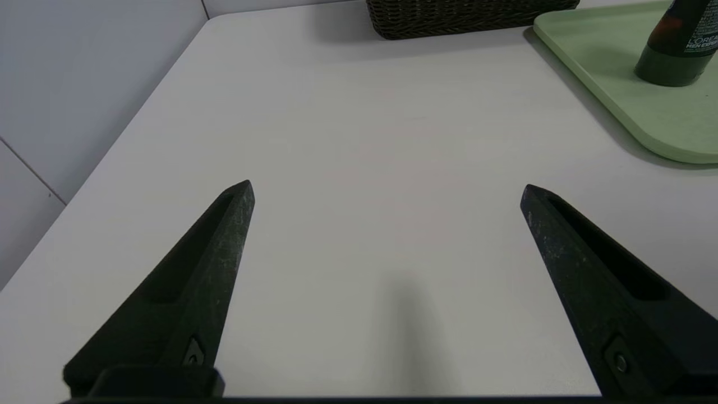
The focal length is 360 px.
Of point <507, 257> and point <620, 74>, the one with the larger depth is point <620, 74>.
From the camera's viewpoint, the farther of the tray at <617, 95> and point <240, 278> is the tray at <617, 95>.
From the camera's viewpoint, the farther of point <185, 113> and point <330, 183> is point <185, 113>.
